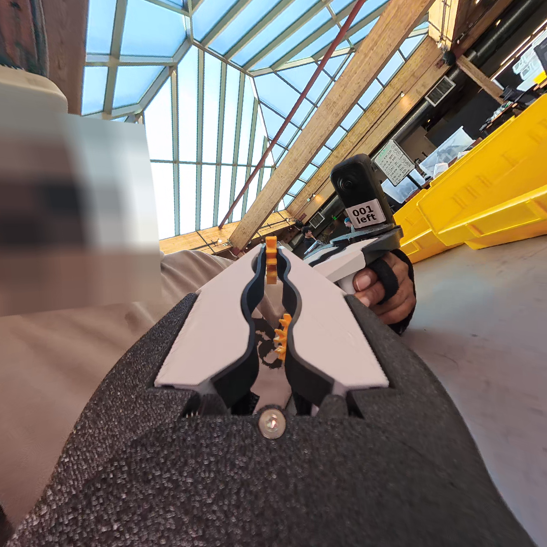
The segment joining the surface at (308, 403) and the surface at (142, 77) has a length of 221.6 inches.
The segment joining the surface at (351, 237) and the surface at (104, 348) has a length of 13.5 inches.
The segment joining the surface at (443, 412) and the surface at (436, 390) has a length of 0.2 inches.
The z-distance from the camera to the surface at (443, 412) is 2.3 inches.
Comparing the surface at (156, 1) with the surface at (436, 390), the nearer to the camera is the surface at (436, 390).
